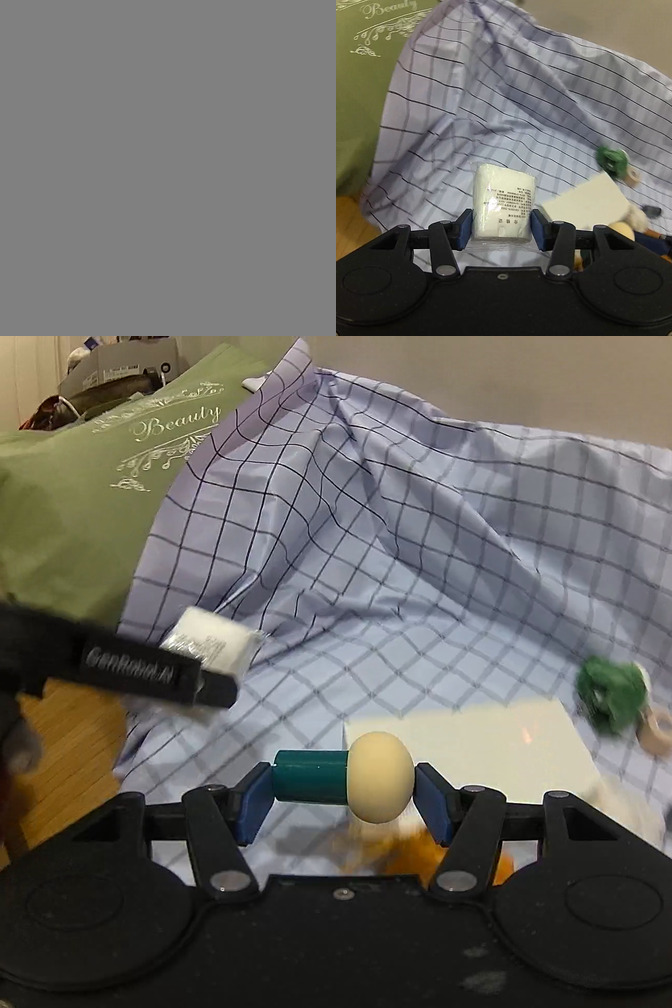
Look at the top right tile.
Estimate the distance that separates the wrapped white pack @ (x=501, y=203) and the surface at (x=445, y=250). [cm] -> 7.0 cm.
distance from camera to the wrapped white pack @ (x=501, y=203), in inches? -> 5.4 in.
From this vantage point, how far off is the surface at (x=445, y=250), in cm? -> 7.1 cm.
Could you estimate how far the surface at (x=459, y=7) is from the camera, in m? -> 0.289 m.
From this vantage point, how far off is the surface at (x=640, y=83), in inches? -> 13.1 in.
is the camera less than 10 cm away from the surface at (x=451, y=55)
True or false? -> False.
